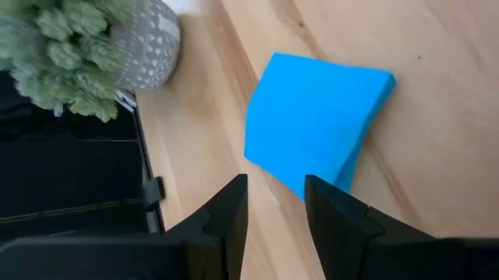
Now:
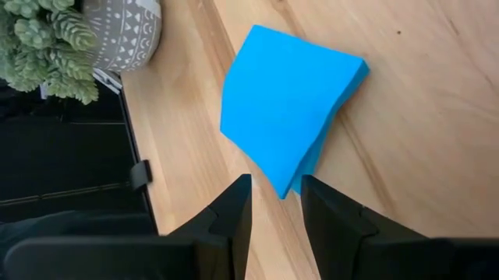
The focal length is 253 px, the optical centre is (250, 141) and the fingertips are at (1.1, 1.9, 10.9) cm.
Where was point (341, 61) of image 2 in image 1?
[368, 77]
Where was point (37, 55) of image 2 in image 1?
[65, 76]
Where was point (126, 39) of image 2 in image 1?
[148, 60]
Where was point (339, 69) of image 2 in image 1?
[367, 84]
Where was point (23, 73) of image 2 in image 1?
[50, 92]
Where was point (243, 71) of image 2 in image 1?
[266, 92]
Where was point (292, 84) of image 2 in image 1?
[317, 103]
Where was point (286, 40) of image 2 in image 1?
[309, 63]
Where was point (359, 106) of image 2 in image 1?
[383, 126]
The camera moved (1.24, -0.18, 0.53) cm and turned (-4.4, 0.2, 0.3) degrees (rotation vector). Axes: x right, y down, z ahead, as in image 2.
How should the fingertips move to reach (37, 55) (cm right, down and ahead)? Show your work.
Match in image 1: (65, 76)
Lens distortion: small
Without the rotation = (65, 76) rotated by (4.4, -0.2, -0.3) degrees = (59, 56)
Disparity in x = 59 - 37 = 22 px
Pixels from centre = 59 - 250 = -191 px
Depth = (focal length × move right - pixels from centre × move ahead) / disparity = (253 × 1.24 - (-191) × 0.53) / 22 = (313.72 - (-101.23)) / 22 = 414.95 / 22 = 18.9 cm
Right of the camera ≈ -16.1 cm
Down from the camera ≈ -6.5 cm
Offset = (right, down, depth) - fingertips = (-16.1, -6.5, 18.9) - (1.1, 1.9, 10.9) = (-17.2, -8.4, 8.0) cm
If I closed now, would that point be between the fingertips? no
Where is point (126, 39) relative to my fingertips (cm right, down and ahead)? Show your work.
Match in image 1: (148, 60)
Lens distortion: small
Without the rotation = (148, 60) rotated by (4.4, -0.2, -0.3) degrees = (144, 38)
Disparity in x = 144 - 126 = 18 px
Pixels from centre = 144 - 250 = -106 px
Depth = (focal length × move right - pixels from centre × move ahead) / disparity = (253 × 1.24 - (-106) × 0.53) / 18 = (313.72 - (-56.18)) / 18 = 369.9 / 18 = 20.5 cm
Right of the camera = (x - centre x) × depth / focal length = (126 - 250) × 20.5 / 253 = -10.0 cm
Down from the camera = (y - centre y) × depth / focal length = (39 - 141) × 20.5 / 253 = -8.3 cm
Offset = (right, down, depth) - fingertips = (-10.0, -8.3, 20.5) - (1.1, 1.9, 10.9) = (-11.1, -10.2, 9.6) cm
If I closed now, would that point be between the fingertips? no
